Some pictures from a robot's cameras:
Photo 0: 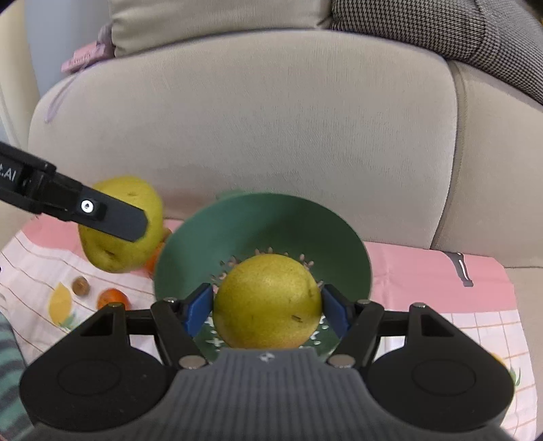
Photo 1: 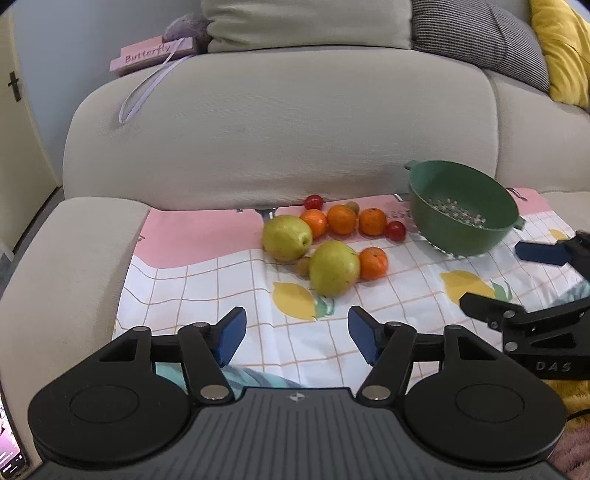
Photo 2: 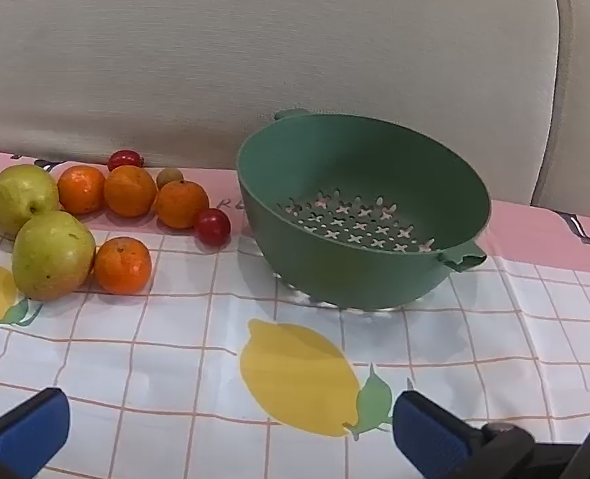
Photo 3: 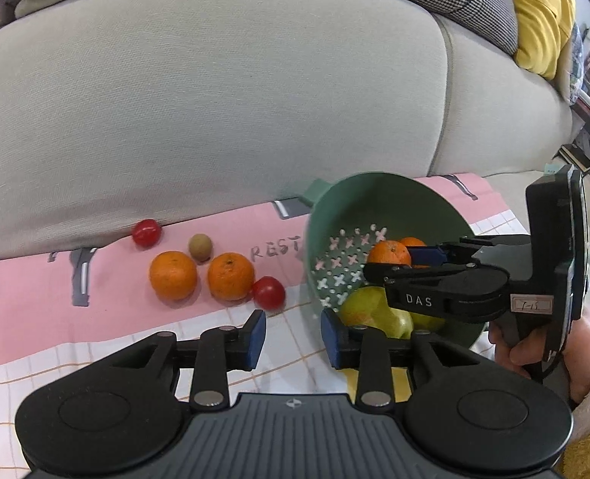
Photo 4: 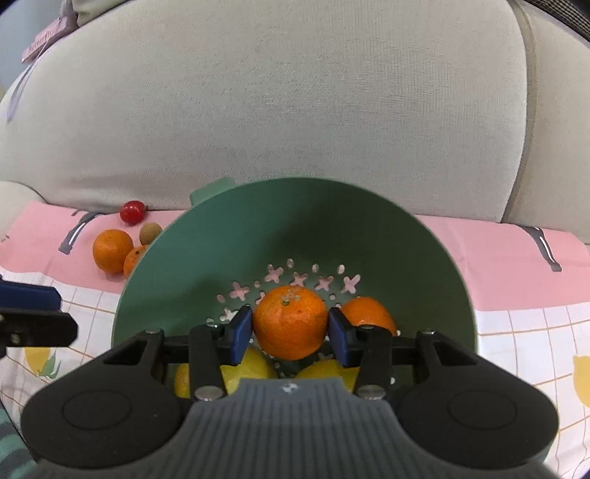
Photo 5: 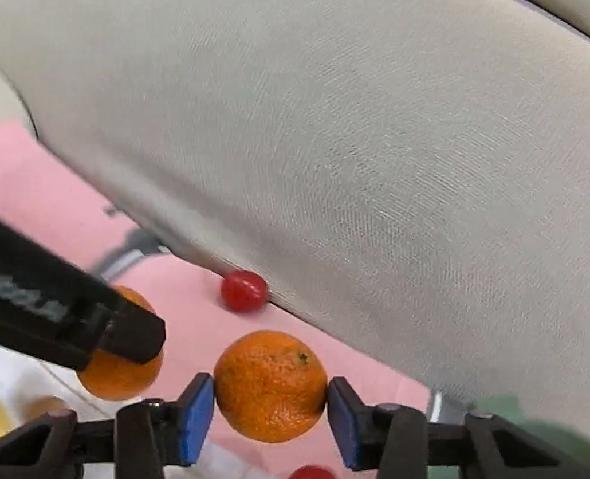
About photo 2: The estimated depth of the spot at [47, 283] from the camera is 32.6 centimeters.
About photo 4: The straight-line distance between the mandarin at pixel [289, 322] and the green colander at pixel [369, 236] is 8.6 centimeters.
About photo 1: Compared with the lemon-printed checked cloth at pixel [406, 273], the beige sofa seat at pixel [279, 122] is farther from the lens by 7.2 centimeters.
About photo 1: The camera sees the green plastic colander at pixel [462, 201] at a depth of 44.3 centimeters.
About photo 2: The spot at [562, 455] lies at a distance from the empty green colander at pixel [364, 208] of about 37.0 centimeters.
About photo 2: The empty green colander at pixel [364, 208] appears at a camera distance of 44.3 centimeters.
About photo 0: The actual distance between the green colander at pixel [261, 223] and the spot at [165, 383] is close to 22.2 centimeters.
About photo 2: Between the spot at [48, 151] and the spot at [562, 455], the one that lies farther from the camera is the spot at [48, 151].
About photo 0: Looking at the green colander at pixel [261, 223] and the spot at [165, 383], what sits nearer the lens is the spot at [165, 383].
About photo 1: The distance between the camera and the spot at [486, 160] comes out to 49.6 centimeters.
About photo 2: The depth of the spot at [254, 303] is 36.5 centimeters.
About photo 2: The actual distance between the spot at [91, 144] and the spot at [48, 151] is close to 5.5 centimeters.
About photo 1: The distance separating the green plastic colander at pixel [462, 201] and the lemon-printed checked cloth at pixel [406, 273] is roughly 21.4 centimeters.
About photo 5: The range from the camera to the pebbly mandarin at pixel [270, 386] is 12.7 centimeters.
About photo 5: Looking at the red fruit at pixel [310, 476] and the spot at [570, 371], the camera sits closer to the red fruit at pixel [310, 476].
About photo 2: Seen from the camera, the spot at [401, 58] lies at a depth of 47.6 centimeters.
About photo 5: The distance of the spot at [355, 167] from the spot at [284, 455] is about 18.6 centimeters.
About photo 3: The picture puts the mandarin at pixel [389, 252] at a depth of 24.1 centimeters.
